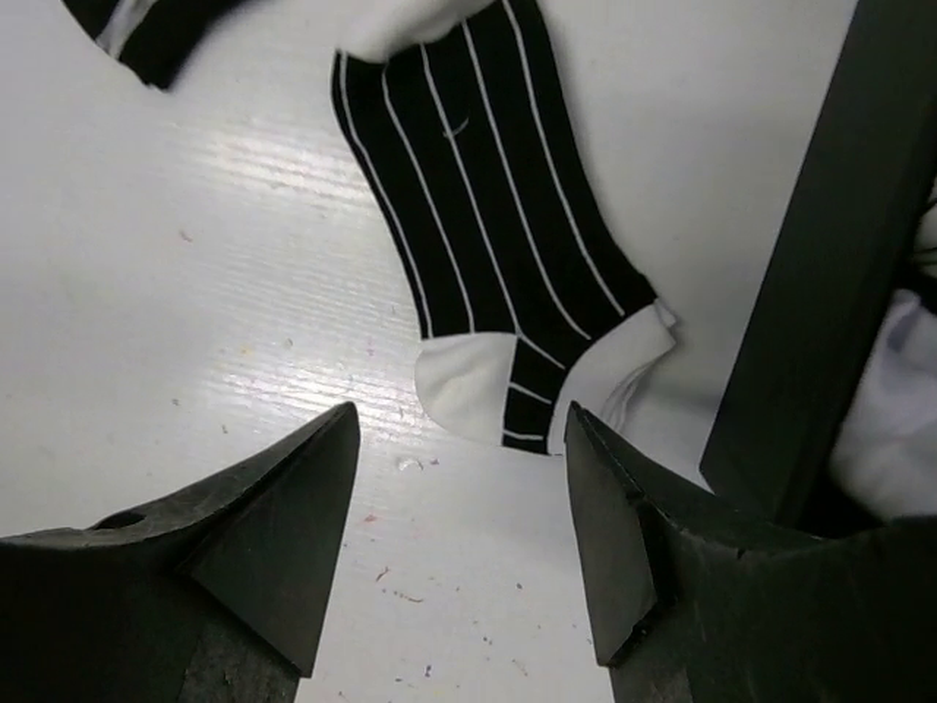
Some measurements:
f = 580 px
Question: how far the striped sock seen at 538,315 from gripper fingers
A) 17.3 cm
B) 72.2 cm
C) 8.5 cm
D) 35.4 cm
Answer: C

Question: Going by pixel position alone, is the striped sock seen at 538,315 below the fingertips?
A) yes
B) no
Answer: B

